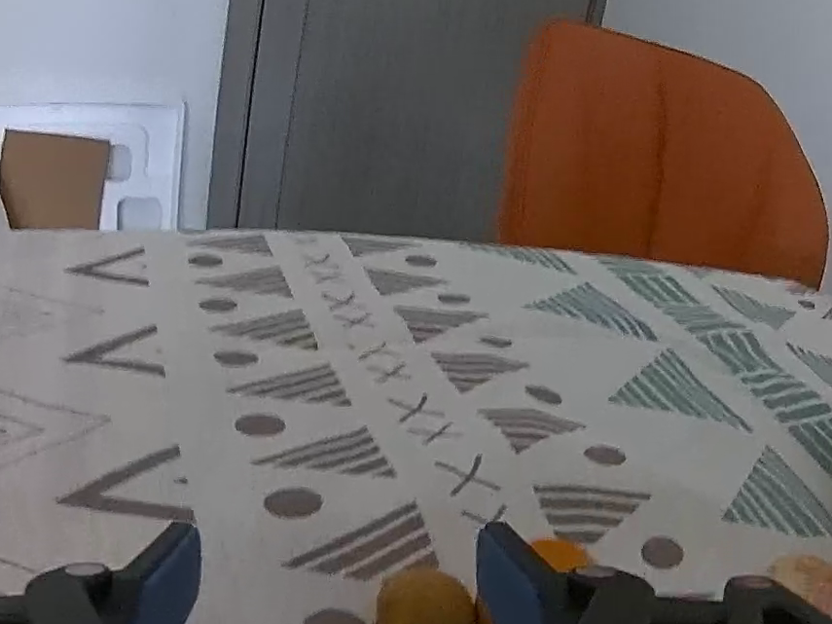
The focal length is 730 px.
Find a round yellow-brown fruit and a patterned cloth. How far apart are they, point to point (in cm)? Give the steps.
Round yellow-brown fruit: at (422, 605), depth ≈ 18.3 cm
Patterned cloth: at (6, 407), depth ≈ 25.2 cm
Difference across the image ≈ 15.5 cm
Depth difference = 25.2 - 18.3 = 6.9 cm
Distance = √(difference across the image² + depth difference²) = √(15.5² + 6.9²) = 17.0 cm
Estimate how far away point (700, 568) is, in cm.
23.0
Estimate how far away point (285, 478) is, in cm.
24.1
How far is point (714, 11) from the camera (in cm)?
119.0
